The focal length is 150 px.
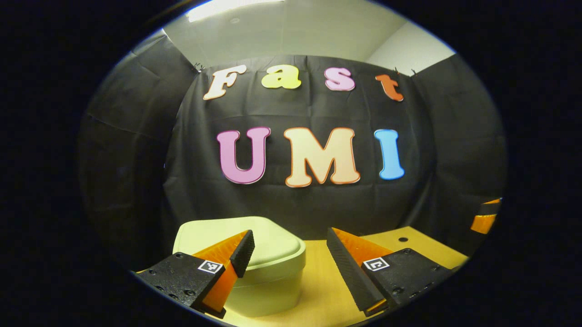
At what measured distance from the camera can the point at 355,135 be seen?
25.20 inches

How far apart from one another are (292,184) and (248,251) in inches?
21.20

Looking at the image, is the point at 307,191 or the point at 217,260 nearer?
the point at 217,260

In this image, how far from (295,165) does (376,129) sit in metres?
0.472

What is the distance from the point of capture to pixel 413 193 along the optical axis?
0.591m

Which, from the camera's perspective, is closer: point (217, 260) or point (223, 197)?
point (217, 260)

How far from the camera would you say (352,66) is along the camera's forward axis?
0.686 m

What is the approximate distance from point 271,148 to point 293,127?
0.153m

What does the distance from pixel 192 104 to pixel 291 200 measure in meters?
0.912

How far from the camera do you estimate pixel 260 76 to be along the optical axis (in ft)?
2.328

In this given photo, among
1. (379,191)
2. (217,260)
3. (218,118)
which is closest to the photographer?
(217,260)

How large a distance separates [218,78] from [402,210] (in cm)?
147.9

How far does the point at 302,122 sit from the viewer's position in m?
0.669

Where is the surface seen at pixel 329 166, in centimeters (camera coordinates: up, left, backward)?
(-0.1, -17.4, -63.9)

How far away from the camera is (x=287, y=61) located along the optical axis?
0.721 meters

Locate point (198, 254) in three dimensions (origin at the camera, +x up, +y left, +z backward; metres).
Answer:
(-0.081, 0.074, -0.079)

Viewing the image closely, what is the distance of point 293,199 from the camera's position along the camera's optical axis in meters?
0.656

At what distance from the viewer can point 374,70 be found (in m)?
0.676

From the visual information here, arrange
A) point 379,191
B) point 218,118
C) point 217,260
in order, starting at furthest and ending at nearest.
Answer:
point 218,118 > point 379,191 > point 217,260

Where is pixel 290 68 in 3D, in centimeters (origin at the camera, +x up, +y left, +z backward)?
(69.6, 0.0, -71.1)

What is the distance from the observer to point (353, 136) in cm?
64.0

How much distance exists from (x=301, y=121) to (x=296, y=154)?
0.625 ft
